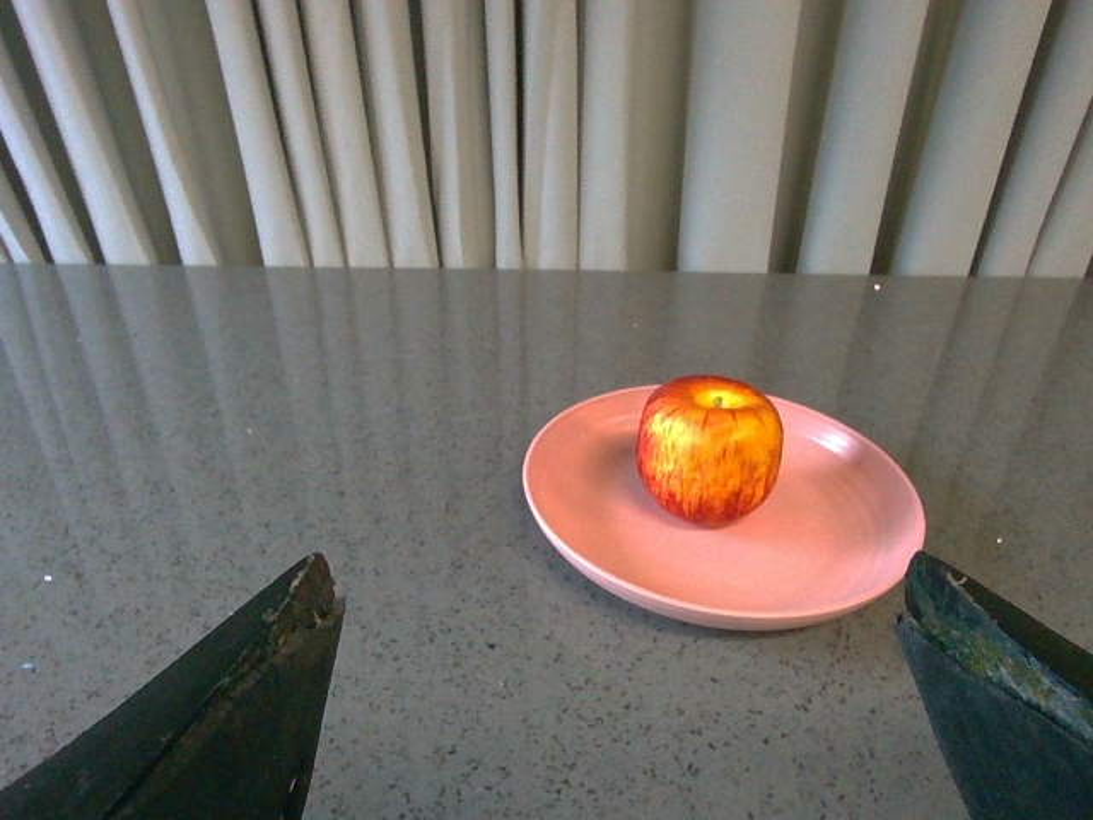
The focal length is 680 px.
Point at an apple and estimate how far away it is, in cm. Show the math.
Location: (711, 431)
Endpoints: (692, 523), (724, 378)
Apparent size = sqrt((724 - 692)**2 + (523 - 378)**2) = 148 px
Real size ~ 7.4 cm
Distance from the camera = focal length * real size / apparent size = 680 * 7.4 / 148 = 34.0 cm
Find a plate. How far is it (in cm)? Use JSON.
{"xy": [832, 538], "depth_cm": 33.2}
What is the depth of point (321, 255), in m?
0.717
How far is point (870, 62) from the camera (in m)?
0.604
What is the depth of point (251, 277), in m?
0.687
